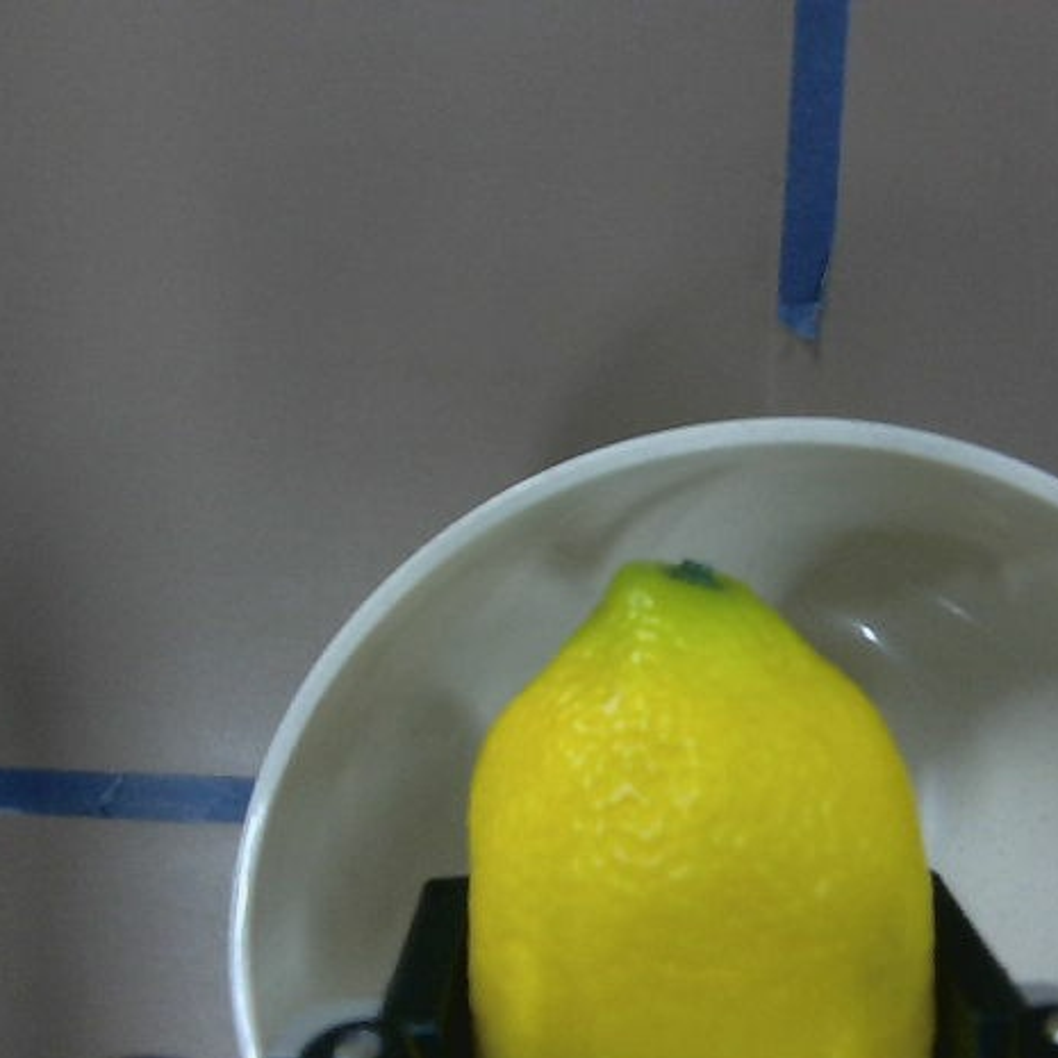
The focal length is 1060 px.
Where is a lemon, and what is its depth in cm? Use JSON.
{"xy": [699, 877], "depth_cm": 13.5}
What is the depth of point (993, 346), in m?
0.198
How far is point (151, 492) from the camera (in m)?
0.212
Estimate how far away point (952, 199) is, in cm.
19.6
